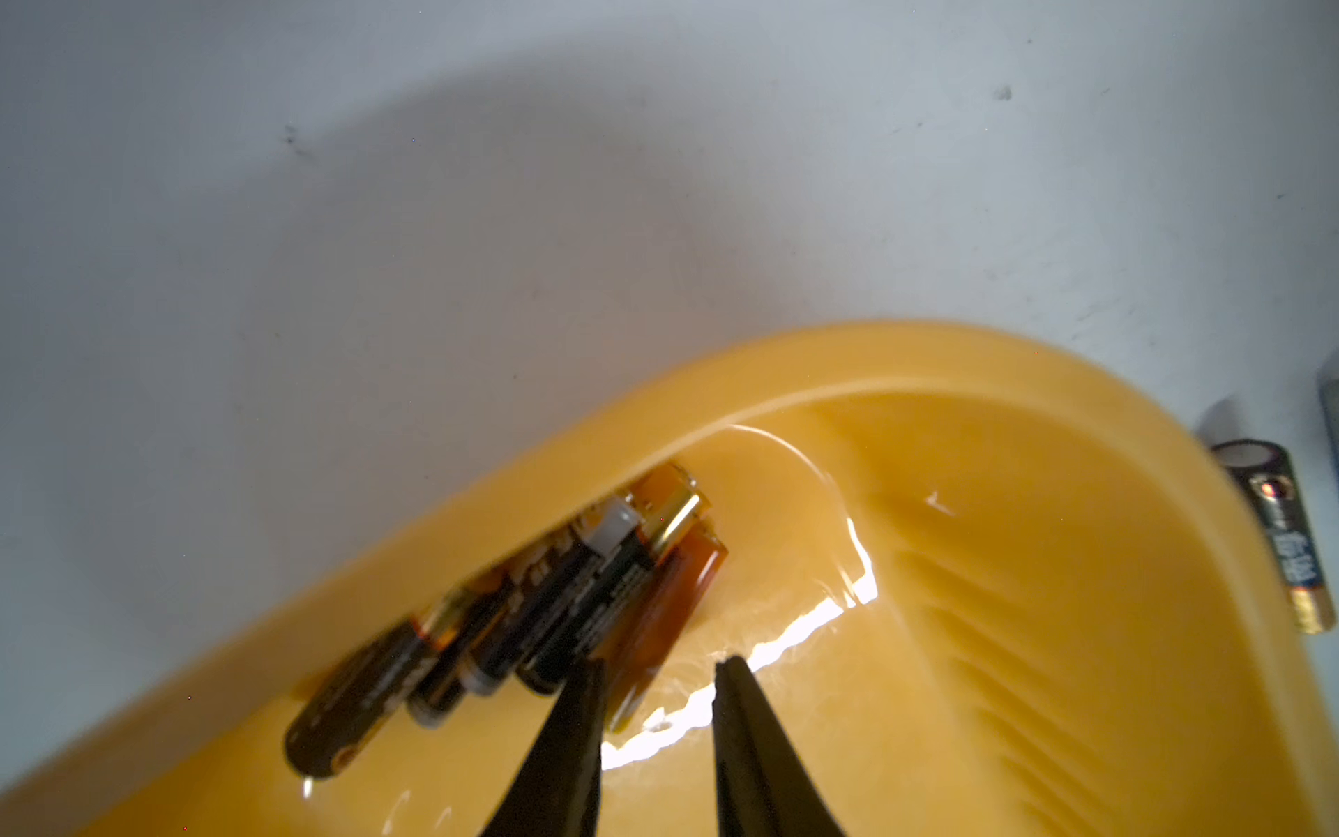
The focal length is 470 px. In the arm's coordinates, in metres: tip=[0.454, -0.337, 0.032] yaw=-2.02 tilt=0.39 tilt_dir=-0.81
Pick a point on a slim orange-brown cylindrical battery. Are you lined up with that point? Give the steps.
Slim orange-brown cylindrical battery: at (685, 573)
Spot straight below the gripper: (660, 656)
Gap right in the image ≈ 0.005 m
Gap up in the image ≈ 0.018 m
Image right, in the arm's axes = (cos(yaw), sin(yaw)) = (cos(-2.02), sin(-2.02)) = (-0.434, -0.901)
Image up, in the arm's axes = (-sin(yaw), cos(yaw)) = (0.901, -0.434)
Move = gap right × image right + gap up × image up = 0.005 × (-0.434, -0.901) + 0.018 × (0.901, -0.434) = (0.014, -0.012) m
New position = tip + move = (0.454, -0.337) + (0.014, -0.012) = (0.468, -0.349) m
Distance to move = √(0.014² + (-0.012)²) = 0.018 m
Lined up (within 0.02 m)? 0.018 < 0.02, so yes
